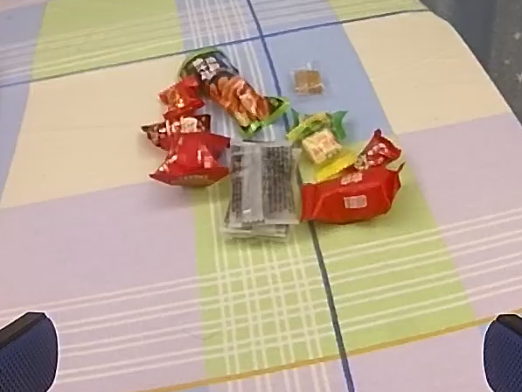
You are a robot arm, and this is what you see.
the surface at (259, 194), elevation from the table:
0.021m
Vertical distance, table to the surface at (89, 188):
0.000m
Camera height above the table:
0.302m
